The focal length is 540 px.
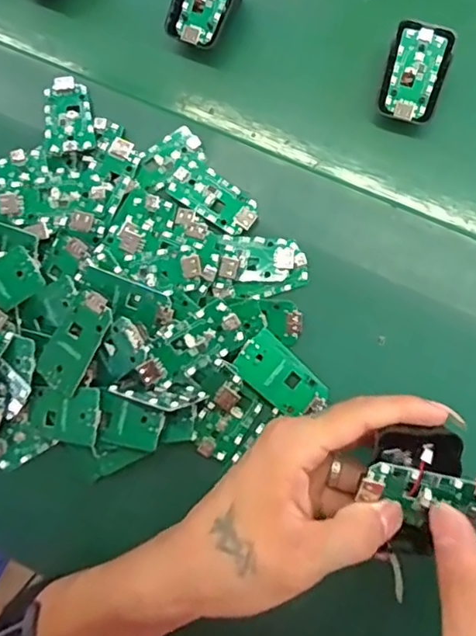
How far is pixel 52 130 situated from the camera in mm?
385

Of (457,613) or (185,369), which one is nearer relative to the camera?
(457,613)

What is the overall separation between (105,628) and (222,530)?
0.253ft

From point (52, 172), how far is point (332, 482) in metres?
0.267

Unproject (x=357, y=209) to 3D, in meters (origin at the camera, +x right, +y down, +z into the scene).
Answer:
(0.081, -0.075, 0.355)

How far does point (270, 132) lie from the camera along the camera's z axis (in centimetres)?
38.3

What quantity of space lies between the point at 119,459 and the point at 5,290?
0.129 metres

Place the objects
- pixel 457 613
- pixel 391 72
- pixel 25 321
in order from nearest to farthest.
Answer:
pixel 457 613
pixel 391 72
pixel 25 321

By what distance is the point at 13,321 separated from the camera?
0.378 metres

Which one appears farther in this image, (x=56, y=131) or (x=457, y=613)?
(x=56, y=131)

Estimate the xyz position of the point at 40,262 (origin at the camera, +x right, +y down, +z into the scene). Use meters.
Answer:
(-0.126, -0.041, 0.377)

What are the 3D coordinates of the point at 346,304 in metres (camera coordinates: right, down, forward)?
(0.073, -0.011, 0.363)

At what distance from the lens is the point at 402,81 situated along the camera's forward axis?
1.144ft

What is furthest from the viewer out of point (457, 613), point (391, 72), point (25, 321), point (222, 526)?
point (25, 321)

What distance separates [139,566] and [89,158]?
0.824 feet

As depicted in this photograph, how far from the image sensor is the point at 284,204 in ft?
1.199

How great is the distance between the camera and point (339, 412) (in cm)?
27.7

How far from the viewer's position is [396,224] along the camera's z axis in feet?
1.159

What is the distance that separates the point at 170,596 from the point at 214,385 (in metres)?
0.109

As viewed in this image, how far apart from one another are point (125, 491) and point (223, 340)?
11.6 cm

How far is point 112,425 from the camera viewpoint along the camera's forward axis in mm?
365

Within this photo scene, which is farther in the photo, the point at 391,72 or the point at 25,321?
the point at 25,321

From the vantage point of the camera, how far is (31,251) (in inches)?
14.80
